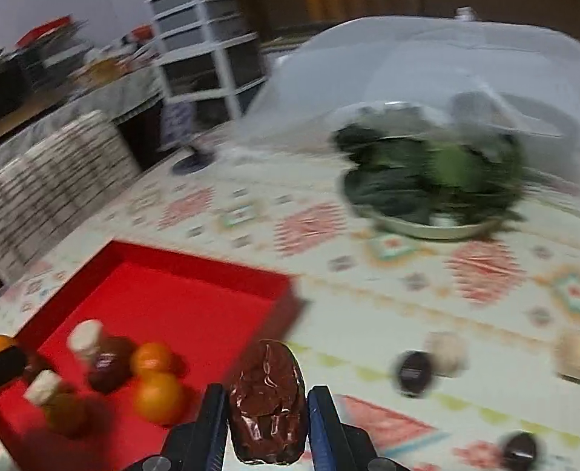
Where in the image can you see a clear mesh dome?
(481, 81)

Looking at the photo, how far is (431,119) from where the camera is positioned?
535 mm

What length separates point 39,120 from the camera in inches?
44.07

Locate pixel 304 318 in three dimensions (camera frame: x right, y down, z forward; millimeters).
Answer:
(12, 66, 293)

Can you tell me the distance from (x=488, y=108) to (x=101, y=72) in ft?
4.92

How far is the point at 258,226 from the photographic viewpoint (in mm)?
418

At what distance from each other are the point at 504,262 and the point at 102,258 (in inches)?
16.29

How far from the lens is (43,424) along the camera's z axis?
0.23 m

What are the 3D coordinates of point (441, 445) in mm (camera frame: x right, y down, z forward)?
(95, 122, 186)

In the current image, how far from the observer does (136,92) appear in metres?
1.49

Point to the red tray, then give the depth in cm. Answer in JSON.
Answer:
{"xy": [178, 293], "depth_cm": 34.0}

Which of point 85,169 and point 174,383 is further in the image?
point 85,169

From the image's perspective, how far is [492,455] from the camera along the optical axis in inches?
6.74

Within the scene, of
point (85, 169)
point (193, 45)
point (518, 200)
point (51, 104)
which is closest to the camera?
point (518, 200)

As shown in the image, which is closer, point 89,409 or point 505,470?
point 505,470

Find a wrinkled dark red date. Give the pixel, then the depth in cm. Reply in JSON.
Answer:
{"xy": [267, 409], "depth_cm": 10.2}

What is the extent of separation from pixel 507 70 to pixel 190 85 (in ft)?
4.64

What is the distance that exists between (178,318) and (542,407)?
0.30 metres

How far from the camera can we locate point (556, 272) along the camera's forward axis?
0.28 meters

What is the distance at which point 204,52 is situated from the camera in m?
1.38
